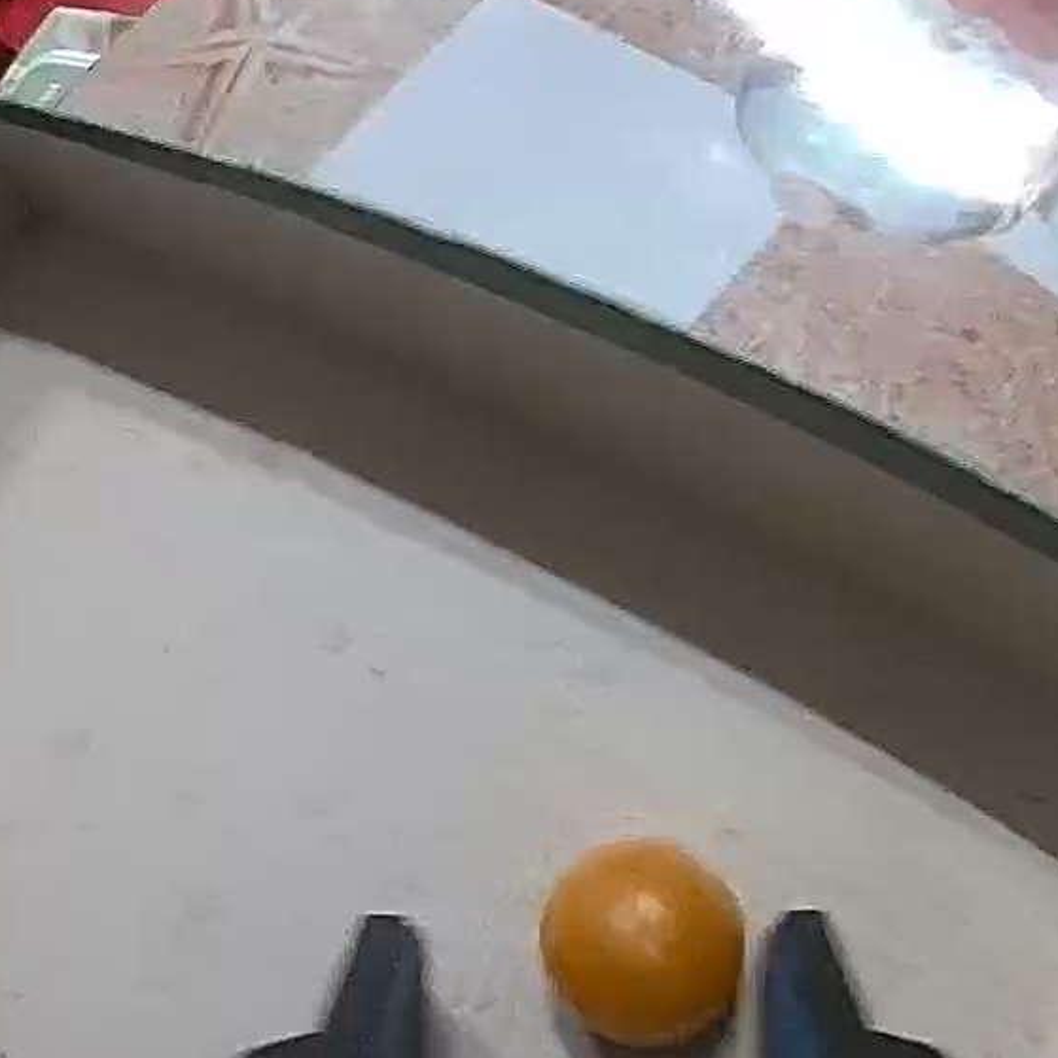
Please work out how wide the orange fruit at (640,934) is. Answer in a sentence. The width across the orange fruit at (640,934) works out to 2.1 centimetres.
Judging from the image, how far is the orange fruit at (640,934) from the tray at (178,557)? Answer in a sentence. The real-world distance between the orange fruit at (640,934) and the tray at (178,557) is approximately 8.3 centimetres.
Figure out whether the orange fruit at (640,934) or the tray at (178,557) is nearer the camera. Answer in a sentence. Between the orange fruit at (640,934) and the tray at (178,557), the nearer to the camera turns out to be the orange fruit.
